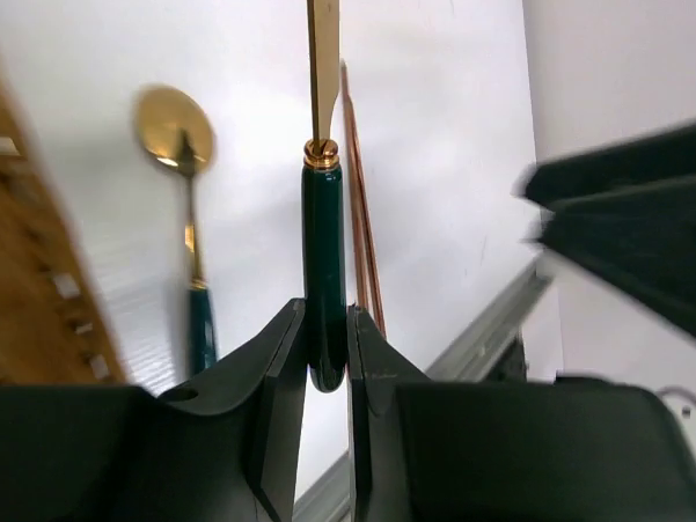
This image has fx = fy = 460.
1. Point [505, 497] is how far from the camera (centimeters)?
2.9
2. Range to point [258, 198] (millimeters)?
272
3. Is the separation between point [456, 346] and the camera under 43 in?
yep
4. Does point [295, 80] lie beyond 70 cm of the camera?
nope
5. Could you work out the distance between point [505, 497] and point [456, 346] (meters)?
0.474
